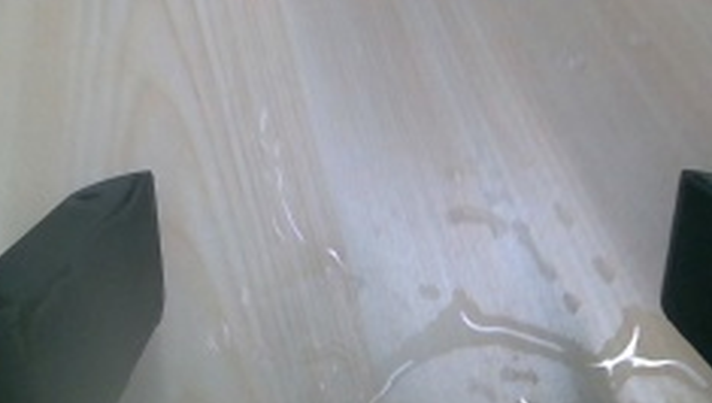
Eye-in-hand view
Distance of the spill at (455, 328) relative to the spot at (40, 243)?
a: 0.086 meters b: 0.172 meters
a
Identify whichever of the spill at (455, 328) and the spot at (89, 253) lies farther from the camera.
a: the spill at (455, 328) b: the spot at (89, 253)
a
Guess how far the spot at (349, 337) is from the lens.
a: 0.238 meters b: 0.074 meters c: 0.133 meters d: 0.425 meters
c
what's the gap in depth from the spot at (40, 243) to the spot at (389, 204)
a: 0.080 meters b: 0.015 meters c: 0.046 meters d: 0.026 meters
a
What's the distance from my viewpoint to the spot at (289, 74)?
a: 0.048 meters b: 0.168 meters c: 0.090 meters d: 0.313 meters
b
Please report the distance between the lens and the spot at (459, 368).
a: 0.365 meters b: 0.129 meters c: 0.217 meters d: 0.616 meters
b
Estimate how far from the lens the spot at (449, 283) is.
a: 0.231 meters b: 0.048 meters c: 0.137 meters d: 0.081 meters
c
